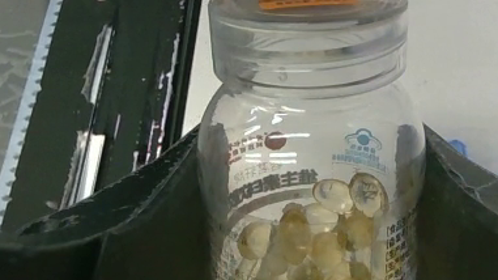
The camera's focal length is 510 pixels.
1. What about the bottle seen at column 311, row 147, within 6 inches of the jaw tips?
Yes
